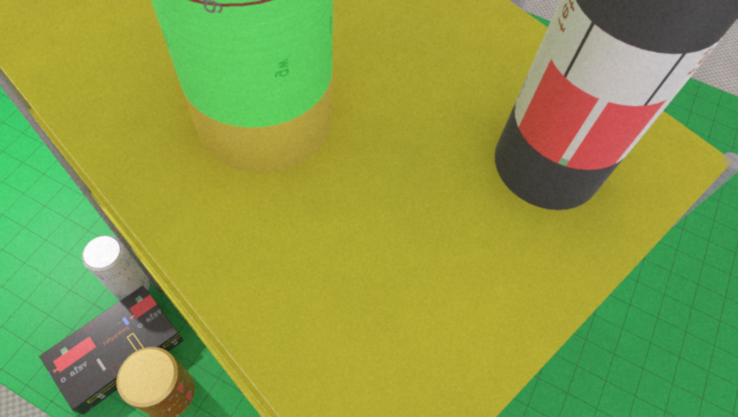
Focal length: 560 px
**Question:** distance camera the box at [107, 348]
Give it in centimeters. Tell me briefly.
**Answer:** 78.2 cm, roughly.

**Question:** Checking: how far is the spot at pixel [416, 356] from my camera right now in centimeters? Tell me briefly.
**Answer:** It's 25.6 cm away.

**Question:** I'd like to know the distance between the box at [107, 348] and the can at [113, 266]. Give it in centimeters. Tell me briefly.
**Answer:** Best guess: 12.6 cm.

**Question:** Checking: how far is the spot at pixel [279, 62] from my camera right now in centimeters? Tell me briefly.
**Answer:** Roughly 23.2 cm.

